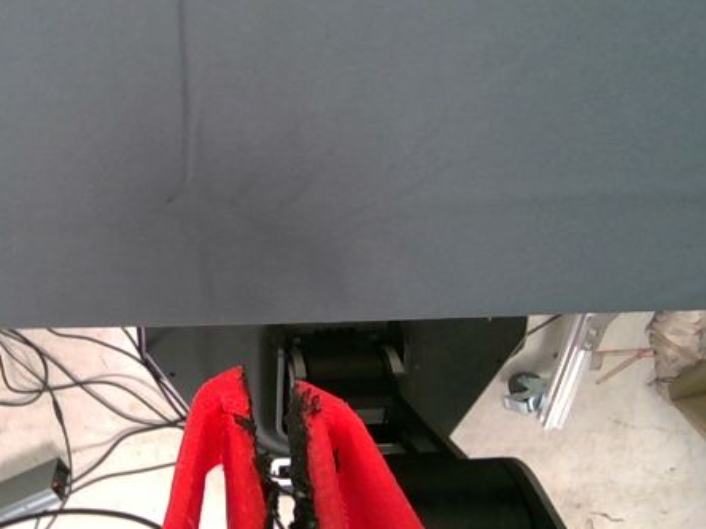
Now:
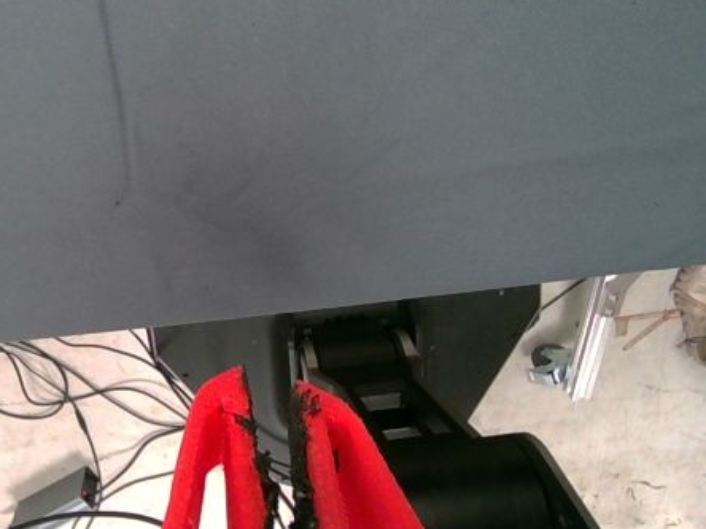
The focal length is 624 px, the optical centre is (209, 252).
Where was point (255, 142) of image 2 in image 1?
[313, 151]
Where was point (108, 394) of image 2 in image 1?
[88, 387]
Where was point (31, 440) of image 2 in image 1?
[5, 427]
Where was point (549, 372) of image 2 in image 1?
[524, 400]
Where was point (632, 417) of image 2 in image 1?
[598, 449]
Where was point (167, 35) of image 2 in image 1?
[241, 38]
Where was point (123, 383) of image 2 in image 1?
[103, 377]
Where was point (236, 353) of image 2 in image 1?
[224, 356]
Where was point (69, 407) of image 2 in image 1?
[47, 397]
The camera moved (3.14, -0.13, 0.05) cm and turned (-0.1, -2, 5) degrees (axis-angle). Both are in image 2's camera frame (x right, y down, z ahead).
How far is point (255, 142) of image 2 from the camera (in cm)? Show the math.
Same point in image 1: (313, 151)
Lens distortion: small
Without the rotation = (313, 151) rotated by (0.1, 2, -5) degrees = (326, 140)
Shift in x = 326 - 255 = 71 px
Pixels from centre = 326 - 209 = 117 px
Depth = (focal length · move right - pixels from centre · move ahead) / shift = (624 · 3.14 - 117 · 0.05) / 71 = (1959.36 - 5.85) / 71 = 1953.51 / 71 = 27.5 cm
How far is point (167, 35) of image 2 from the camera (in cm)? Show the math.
Same point in image 1: (241, 38)
Lens distortion: small
Without the rotation = (241, 38) rotated by (0.1, 2, -5) degrees = (244, 33)
Shift in x = 244 - 167 = 77 px
Pixels from centre = 244 - 209 = 35 px
Depth = (focal length · move right - pixels from centre · move ahead) / shift = (624 · 3.14 - 35 · 0.05) / 77 = (1959.36 - 1.75) / 77 = 1957.61 / 77 = 25.4 cm
